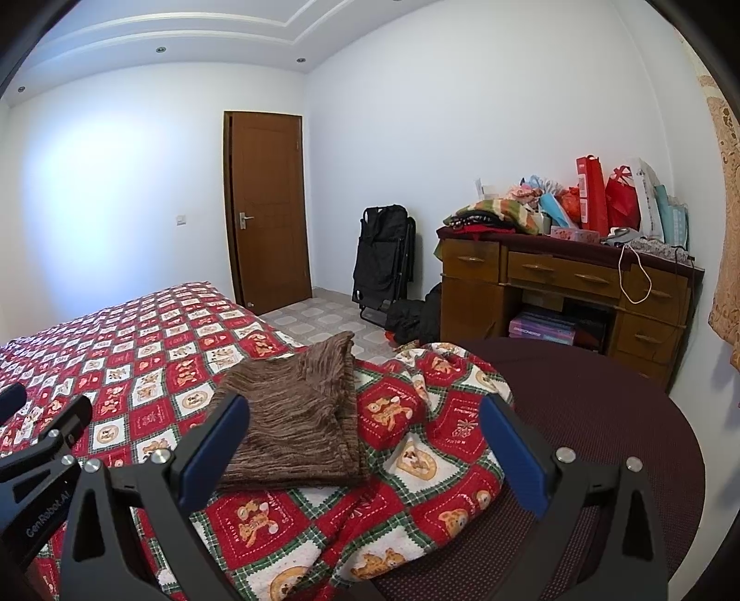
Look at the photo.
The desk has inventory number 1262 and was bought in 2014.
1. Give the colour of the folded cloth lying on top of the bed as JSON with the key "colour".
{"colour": "brown"}
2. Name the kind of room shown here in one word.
Bedroom
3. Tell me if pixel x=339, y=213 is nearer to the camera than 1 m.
No.
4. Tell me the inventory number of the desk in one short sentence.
The desk's inventory number is 1262.
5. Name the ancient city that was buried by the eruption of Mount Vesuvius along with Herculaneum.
Pompeii
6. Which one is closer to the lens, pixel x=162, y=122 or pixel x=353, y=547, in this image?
Pixel x=353, y=547.
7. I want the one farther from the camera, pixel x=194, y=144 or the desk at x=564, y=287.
Pixel x=194, y=144.
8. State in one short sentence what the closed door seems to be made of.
The door seems to be made of wood.
